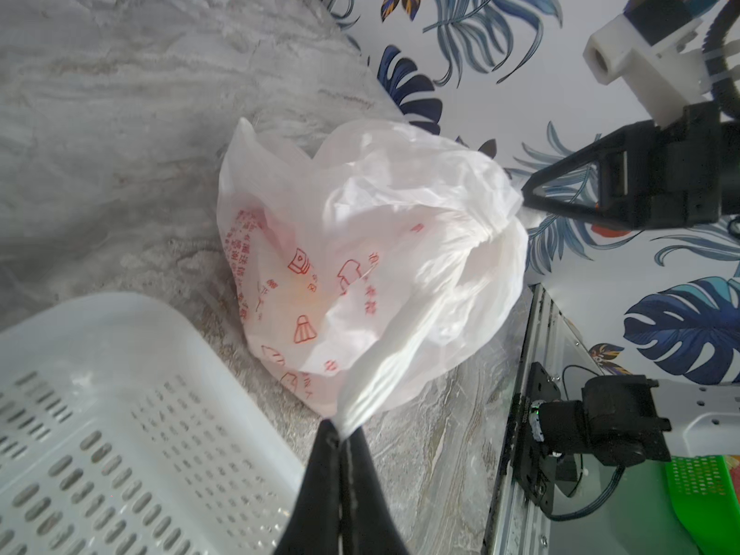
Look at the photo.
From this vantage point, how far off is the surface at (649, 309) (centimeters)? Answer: The surface at (649, 309) sits about 63.4 centimeters away.
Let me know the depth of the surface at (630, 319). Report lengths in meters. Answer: 0.659 meters or so.
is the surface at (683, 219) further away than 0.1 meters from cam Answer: yes
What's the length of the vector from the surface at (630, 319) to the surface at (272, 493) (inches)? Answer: About 29.4 inches, straight-line.
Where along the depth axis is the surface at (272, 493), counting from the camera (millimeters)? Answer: That's 158 millimeters.
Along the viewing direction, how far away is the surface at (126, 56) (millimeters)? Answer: Its depth is about 284 millimeters.
